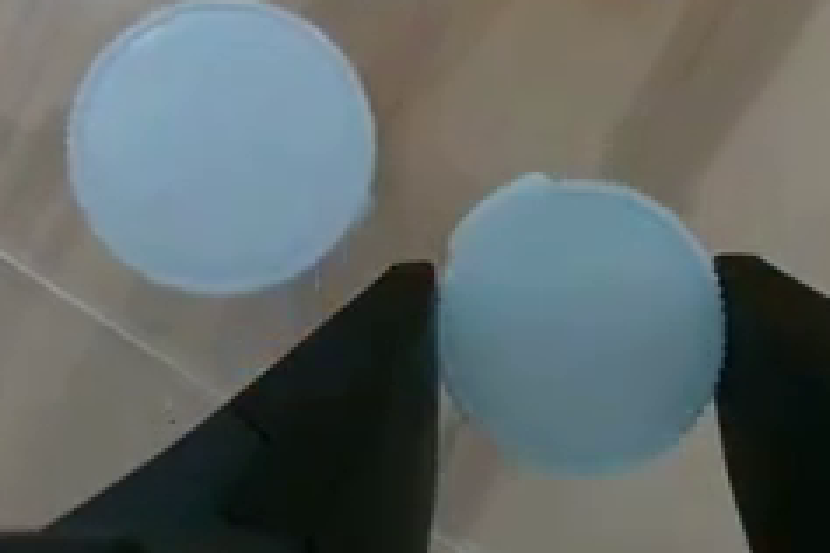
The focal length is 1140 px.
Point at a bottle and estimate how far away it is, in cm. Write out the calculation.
Location: (576, 323)
Edges: (581, 180), (581, 474)
Span in pixels = 474 − 180 = 294 px
Physical span ≈ 2.5 cm
Distance = focal length × physical span ÷ span in pixels = 1140 × 2.5 ÷ 294 = 9.7 cm
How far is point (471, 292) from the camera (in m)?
0.099
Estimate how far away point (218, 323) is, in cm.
16.4
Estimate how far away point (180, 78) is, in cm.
9.8
